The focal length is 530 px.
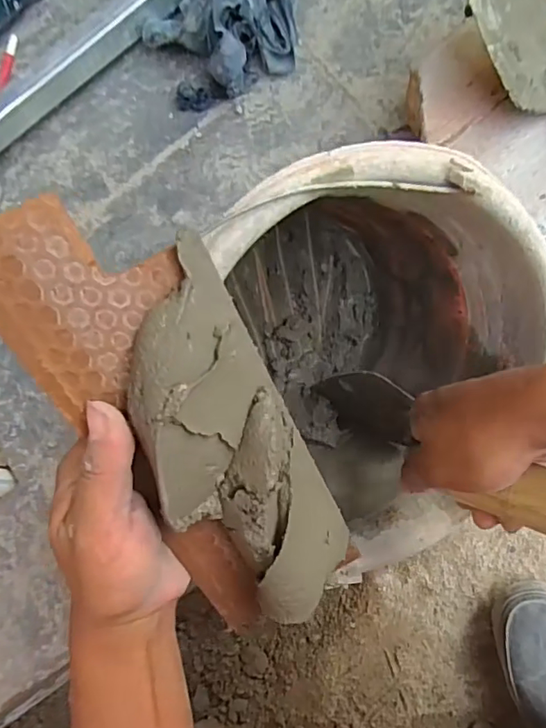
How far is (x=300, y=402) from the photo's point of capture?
49.5 cm

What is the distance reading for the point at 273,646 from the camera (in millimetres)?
594

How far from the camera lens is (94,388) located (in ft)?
0.81

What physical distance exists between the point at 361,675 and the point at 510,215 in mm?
484

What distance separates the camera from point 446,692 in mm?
514

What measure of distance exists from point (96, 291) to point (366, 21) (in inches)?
22.36

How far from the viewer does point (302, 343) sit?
52.1 centimetres

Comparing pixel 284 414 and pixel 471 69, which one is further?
pixel 471 69

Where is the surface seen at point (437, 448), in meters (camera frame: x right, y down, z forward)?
(0.091, 0.047, 0.283)

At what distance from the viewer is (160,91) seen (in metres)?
0.69

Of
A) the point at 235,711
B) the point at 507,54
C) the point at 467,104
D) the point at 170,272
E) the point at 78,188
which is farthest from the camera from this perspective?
the point at 78,188

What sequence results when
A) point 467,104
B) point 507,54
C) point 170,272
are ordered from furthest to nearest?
point 467,104 > point 507,54 > point 170,272

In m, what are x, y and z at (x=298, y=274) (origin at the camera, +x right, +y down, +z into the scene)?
(0.025, -0.076, 0.488)

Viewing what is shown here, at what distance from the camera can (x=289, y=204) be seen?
10.65 inches

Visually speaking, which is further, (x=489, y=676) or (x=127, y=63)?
(x=127, y=63)

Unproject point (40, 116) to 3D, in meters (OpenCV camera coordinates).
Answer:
(-0.262, -0.278, 0.692)

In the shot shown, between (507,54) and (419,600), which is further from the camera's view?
(419,600)

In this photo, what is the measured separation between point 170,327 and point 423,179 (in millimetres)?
156

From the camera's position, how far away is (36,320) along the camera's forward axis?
9.06 inches

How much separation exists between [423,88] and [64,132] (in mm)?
428

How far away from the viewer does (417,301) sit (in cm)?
47.4

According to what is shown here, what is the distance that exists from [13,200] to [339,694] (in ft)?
2.27
